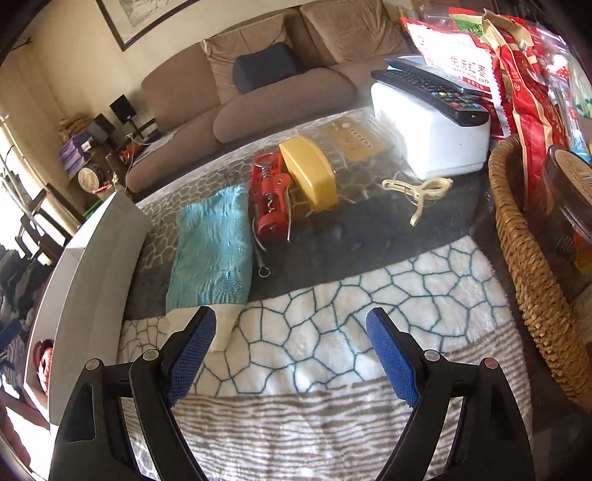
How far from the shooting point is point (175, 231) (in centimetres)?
36.6

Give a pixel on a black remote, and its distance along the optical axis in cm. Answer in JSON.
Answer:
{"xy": [433, 89], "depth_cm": 15.7}

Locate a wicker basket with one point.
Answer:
[525,237]

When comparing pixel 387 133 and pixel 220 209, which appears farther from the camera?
pixel 220 209

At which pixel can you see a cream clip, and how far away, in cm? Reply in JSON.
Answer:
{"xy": [420, 192], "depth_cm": 21.7}

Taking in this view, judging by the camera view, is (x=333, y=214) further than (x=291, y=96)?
No

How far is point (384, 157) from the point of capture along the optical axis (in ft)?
0.76

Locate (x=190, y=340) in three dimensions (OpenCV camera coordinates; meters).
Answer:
(-0.042, 0.039, 0.082)

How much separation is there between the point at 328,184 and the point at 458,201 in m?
0.15

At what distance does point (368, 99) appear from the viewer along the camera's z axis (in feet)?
2.59

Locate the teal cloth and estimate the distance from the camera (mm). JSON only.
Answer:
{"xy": [213, 244], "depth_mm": 263}

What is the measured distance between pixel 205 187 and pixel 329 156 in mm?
291

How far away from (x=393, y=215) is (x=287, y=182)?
0.428 ft

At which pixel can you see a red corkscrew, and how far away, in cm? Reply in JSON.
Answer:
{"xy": [270, 200], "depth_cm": 27.5}

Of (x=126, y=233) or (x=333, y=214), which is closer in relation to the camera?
(x=333, y=214)

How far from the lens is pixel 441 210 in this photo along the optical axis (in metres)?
0.21

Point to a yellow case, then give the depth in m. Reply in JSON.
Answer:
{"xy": [309, 172], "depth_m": 0.227}

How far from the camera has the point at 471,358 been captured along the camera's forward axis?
11.6 centimetres

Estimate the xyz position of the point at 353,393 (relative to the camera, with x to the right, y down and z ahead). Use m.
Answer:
(0.046, 0.109, 0.138)

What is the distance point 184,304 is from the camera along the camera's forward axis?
0.22 meters

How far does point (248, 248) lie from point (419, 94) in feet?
0.82

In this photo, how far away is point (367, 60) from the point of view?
871 mm

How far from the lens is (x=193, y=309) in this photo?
0.696 feet
